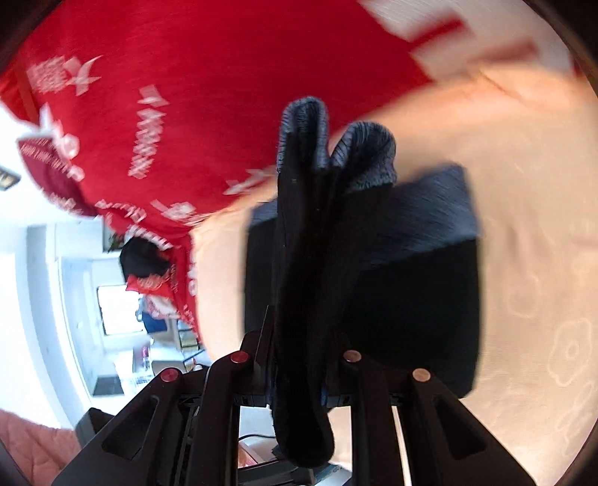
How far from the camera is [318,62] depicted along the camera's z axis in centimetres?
13.3

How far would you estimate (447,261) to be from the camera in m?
0.126

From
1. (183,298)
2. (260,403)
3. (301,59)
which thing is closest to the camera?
(260,403)

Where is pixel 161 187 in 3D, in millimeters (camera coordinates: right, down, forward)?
(-309, -157, 453)

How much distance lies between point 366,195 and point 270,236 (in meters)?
0.163

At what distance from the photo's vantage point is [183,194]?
468mm

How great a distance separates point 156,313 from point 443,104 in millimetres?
1932

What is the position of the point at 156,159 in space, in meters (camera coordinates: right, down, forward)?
(-0.251, -0.174, 0.339)

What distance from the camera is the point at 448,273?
0.126 m

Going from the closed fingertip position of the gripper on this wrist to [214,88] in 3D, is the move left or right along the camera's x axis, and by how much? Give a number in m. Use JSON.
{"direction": "left", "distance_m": 0.080}

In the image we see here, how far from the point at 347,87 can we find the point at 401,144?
79 mm

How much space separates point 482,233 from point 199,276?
81.5 centimetres

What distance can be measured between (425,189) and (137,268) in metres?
1.632

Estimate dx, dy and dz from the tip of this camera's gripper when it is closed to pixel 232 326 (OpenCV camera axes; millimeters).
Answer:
(-162, 149, 433)

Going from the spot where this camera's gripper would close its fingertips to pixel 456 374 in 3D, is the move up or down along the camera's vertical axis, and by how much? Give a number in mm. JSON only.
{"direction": "down", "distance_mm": 48}

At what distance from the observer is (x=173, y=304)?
137.4cm

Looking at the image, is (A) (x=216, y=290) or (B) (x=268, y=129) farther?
(A) (x=216, y=290)

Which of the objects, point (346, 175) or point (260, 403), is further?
point (346, 175)

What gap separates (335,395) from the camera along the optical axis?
2.60 inches

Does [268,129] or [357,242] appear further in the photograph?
[268,129]

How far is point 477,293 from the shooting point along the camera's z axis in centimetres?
11.4

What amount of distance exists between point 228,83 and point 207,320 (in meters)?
0.737

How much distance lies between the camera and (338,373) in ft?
0.245

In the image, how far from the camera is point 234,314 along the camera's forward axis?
547 millimetres

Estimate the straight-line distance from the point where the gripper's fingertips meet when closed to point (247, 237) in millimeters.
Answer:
181

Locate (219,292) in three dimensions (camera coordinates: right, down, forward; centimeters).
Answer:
(-21.0, 10.7, 61.8)

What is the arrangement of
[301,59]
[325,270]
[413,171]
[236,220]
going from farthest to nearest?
[236,220], [413,171], [301,59], [325,270]
